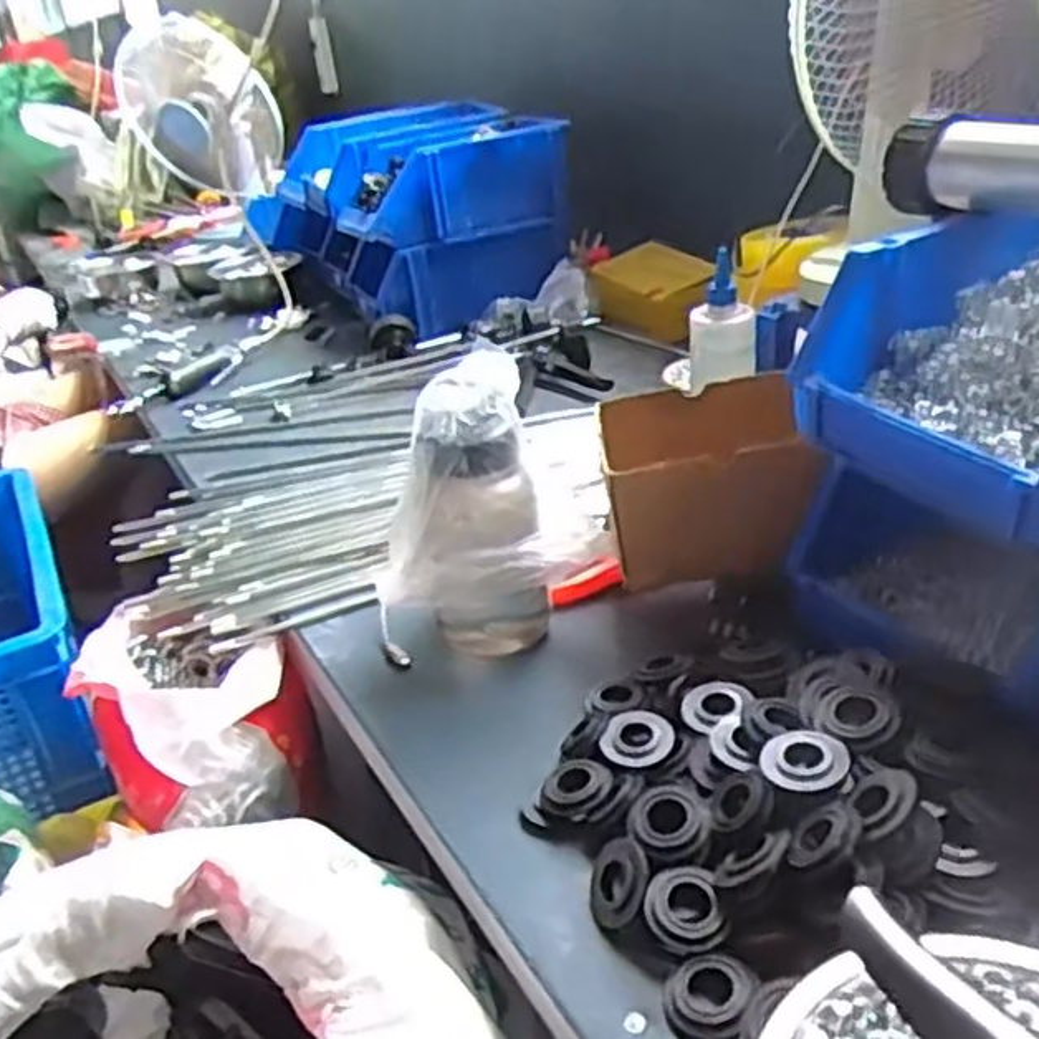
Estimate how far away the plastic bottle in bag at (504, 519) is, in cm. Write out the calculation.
Endpoints: (488, 345), (488, 657)
Real span ≈ 24.0 cm
Apparent span = 657 - 345 = 312 px
Focal length ≈ 1010 px
Depth = focal length · real span / apparent span = 1010 · 24.0 / 312 = 77.7 cm
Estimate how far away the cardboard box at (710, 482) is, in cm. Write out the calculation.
Endpoints: (608, 494), (823, 462)
Real span ≈ 17.6 cm
Apparent span = √((823 - 608)² + (494 - 462)²) = 217 px
Depth = focal length · real span / apparent span = 1010 · 17.6 / 217 = 81.9 cm
